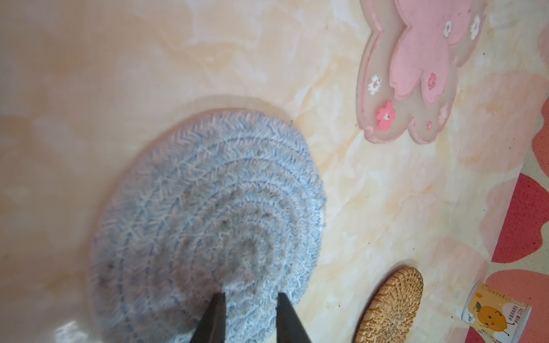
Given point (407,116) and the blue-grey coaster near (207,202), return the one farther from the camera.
point (407,116)
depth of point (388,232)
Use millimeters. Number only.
190
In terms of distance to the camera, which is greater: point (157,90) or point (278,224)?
point (278,224)
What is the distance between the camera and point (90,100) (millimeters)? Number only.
58
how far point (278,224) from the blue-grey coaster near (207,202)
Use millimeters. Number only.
37
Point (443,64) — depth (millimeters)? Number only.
180
